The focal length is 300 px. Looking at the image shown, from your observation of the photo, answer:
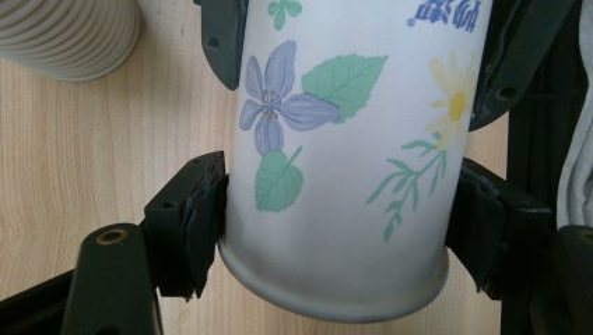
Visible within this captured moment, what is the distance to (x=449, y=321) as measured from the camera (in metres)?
0.194

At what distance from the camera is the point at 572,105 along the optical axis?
19.5 centimetres

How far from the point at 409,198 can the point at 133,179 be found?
168 millimetres

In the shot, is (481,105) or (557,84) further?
(557,84)

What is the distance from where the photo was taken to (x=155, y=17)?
0.582ft

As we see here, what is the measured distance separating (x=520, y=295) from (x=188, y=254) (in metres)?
0.071

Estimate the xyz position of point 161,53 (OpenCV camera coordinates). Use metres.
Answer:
(-0.080, -0.067, 0.178)

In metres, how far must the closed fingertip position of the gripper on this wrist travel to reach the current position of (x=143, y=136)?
0.122

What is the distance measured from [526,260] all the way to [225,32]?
0.078 metres

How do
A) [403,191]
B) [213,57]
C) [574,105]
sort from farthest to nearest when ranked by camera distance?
1. [574,105]
2. [213,57]
3. [403,191]

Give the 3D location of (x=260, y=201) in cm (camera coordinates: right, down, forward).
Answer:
(-0.7, 0.7, 6.1)

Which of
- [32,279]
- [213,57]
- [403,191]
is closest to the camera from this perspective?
[403,191]

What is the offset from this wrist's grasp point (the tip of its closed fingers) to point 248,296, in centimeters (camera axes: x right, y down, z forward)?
(-3.9, 7.7, 7.2)

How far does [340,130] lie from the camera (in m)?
0.052

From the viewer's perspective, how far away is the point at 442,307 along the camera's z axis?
19.4cm

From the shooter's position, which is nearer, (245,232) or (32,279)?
(245,232)

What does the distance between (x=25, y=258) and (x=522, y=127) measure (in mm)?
318

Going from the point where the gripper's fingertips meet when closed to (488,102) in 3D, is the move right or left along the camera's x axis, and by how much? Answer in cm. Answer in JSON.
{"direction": "right", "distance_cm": 3.4}

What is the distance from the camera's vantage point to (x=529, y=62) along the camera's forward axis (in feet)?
0.209

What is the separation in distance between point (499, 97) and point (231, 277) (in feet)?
0.541

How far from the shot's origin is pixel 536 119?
20.0 cm

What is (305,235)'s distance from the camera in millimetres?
57

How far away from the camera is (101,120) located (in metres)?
0.176

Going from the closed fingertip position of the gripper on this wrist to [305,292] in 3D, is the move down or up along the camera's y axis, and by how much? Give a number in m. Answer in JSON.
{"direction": "down", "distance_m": 0.023}

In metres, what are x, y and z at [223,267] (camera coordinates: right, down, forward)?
(-0.044, 0.060, 0.183)
